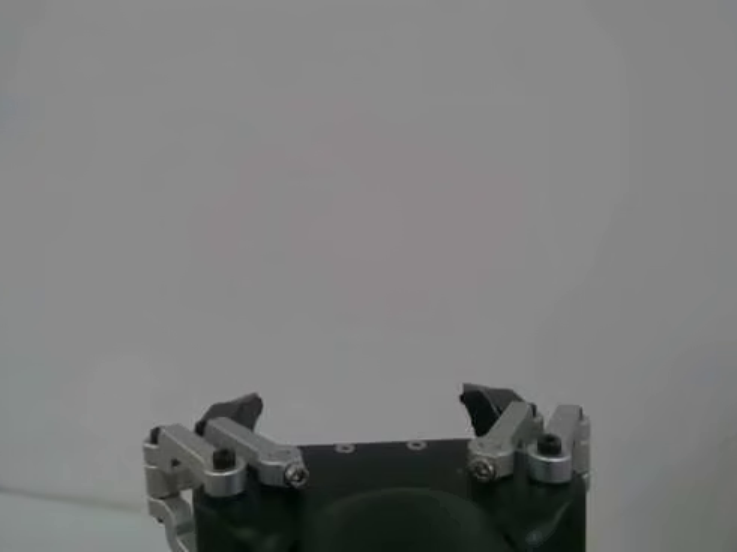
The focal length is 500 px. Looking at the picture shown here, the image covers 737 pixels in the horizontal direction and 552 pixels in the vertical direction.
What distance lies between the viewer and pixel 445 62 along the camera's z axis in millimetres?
428

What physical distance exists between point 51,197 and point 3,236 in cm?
7.4

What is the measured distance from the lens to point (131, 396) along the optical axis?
0.517 meters

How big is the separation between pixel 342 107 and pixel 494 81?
0.131 meters

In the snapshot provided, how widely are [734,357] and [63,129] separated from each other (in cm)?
66.2

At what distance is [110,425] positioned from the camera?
526 millimetres

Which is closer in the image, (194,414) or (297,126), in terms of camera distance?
(297,126)

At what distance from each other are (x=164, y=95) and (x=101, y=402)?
1.091 ft

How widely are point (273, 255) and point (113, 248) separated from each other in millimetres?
168

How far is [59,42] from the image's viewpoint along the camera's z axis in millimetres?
455

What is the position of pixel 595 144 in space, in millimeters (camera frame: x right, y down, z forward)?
(191, -111, 431)

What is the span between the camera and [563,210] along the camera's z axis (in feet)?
1.458

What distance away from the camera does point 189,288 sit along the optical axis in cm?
48.7

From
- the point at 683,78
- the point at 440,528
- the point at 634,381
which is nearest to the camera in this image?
the point at 440,528

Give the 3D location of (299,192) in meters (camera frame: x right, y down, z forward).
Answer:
(-0.065, -0.077, 0.459)

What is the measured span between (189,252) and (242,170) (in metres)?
0.098

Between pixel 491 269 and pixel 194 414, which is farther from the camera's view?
pixel 194 414

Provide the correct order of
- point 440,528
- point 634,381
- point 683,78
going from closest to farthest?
1. point 440,528
2. point 683,78
3. point 634,381

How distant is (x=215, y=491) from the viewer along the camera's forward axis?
13.6 centimetres

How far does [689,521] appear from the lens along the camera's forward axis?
19.24 inches

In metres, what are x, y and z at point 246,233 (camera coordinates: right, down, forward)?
(-0.118, -0.041, 0.471)

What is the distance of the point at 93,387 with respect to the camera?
51.8cm
